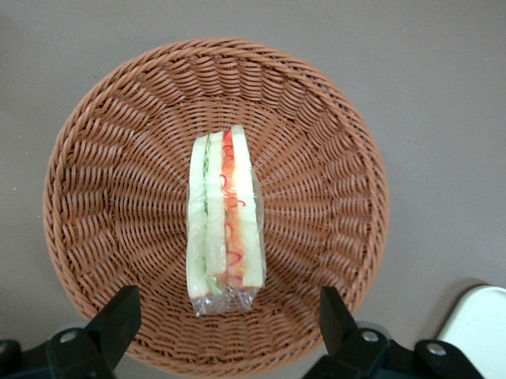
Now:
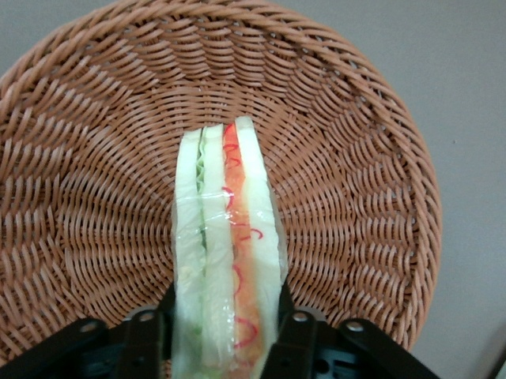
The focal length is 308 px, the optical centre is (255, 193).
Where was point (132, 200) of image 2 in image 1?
[165, 184]
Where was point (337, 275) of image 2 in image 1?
[317, 242]
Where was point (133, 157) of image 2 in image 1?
[166, 153]
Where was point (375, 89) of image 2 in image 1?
[339, 104]
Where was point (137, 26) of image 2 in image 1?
[173, 62]
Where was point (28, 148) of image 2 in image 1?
[95, 146]
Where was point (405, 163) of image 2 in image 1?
[361, 156]
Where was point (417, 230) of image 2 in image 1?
[370, 204]
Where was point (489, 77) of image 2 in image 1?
[435, 92]
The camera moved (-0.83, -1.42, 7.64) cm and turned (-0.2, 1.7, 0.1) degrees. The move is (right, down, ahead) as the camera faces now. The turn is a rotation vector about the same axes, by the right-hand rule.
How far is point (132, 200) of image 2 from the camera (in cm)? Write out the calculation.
Same point in image 1: (165, 184)
Lens distortion: small
Corrected for the turn = (165, 184) rotated by (0.2, -1.7, -0.1) degrees = (155, 183)
Disparity in x = 155 - 132 = 23 px
Pixels from centre = 155 - 255 = -100 px
Depth = (focal length · move right - pixels from centre · move ahead) / disparity = (308 · (-0.83) - (-100) · 7.64) / 23 = (-255.64 - (-764)) / 23 = 508.36 / 23 = 22.1 cm
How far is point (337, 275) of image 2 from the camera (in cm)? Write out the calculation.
Same point in image 1: (317, 242)
Lens distortion: small
Corrected for the turn = (317, 242) rotated by (0.2, -1.7, -0.1) degrees = (308, 241)
Disparity in y = 241 - 275 = -34 px
Pixels from centre = 241 - 193 = 48 px
Depth = (focal length · move down - pixels from centre · move ahead) / disparity = (308 · (-1.42) - 48 · 7.64) / (-34) = (-437.36 - 366.72) / (-34) = -804.08 / (-34) = 23.6 cm
